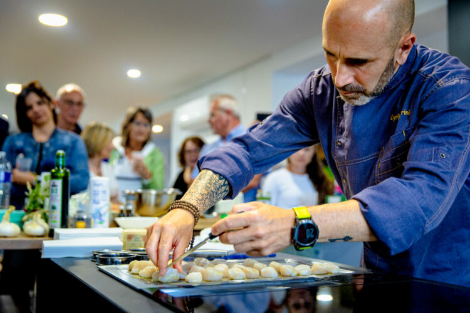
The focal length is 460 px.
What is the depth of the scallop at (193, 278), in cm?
75.3
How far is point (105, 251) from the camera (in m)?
1.02
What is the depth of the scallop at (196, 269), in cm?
80.1
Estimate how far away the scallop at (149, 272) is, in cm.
79.0
